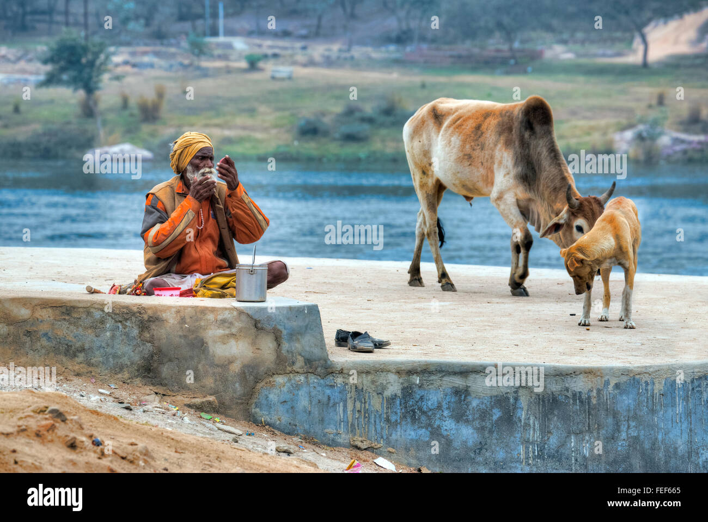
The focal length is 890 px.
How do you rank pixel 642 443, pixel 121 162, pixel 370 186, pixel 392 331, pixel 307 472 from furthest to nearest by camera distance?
pixel 121 162 > pixel 370 186 > pixel 392 331 > pixel 642 443 > pixel 307 472

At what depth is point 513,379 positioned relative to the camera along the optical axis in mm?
5590

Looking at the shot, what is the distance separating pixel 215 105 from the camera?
6425cm

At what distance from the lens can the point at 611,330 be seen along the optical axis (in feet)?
23.8

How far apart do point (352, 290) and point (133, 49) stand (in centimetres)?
6728

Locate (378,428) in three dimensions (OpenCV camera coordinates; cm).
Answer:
(16, 107, 568)

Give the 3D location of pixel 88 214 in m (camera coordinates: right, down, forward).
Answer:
(-12.75, -2.24, 42.78)

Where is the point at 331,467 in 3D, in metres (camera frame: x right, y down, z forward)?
(-0.13, 1.22, 5.26)

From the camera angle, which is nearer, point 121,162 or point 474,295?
point 474,295

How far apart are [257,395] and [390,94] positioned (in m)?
60.6

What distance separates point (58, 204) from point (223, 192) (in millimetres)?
42730

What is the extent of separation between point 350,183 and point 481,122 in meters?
49.3

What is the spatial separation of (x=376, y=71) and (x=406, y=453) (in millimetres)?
63825

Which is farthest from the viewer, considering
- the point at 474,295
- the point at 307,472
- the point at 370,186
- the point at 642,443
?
the point at 370,186

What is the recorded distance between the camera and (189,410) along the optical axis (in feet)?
17.9

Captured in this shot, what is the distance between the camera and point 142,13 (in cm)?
7356

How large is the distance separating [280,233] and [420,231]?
25.6 m

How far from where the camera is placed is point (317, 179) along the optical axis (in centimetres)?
6284

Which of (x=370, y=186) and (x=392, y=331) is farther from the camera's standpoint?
(x=370, y=186)

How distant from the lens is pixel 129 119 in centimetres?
6594

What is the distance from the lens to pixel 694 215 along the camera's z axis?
47656 millimetres

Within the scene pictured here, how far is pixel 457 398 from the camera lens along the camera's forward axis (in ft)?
18.5

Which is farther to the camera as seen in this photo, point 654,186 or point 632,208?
point 654,186
